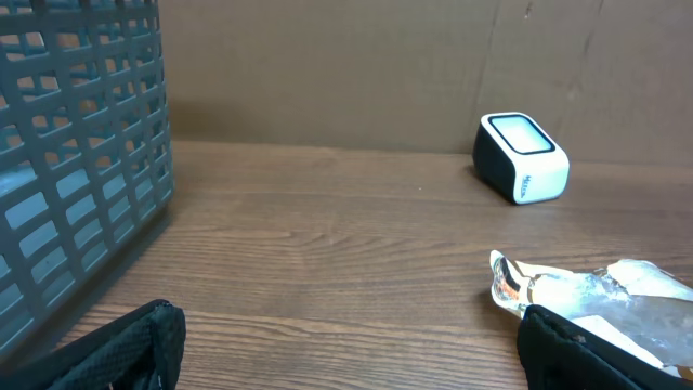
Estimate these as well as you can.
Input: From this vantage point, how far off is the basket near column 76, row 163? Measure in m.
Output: Depth: 0.248 meters.
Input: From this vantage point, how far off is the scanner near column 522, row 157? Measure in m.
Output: Depth: 0.458 meters.
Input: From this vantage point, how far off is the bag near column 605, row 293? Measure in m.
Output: Depth: 0.300 meters.
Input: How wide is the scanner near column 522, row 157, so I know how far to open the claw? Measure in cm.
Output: Probably around 14.3 centimeters.
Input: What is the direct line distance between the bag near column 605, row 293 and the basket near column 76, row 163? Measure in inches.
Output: 17.0 inches
